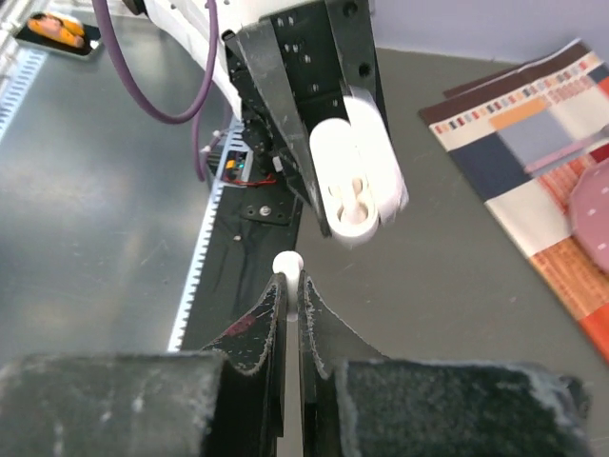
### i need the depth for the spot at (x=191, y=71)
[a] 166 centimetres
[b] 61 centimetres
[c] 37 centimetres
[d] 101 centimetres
[b] 61 centimetres

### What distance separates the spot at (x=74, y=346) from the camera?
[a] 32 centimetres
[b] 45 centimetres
[b] 45 centimetres

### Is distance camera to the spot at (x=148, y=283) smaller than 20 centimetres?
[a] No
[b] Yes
[a] No

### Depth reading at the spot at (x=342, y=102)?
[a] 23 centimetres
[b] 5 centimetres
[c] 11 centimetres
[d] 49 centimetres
[a] 23 centimetres

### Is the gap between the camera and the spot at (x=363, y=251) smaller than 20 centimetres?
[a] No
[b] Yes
[a] No

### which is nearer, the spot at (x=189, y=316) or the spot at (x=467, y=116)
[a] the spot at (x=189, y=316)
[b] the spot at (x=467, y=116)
[a] the spot at (x=189, y=316)

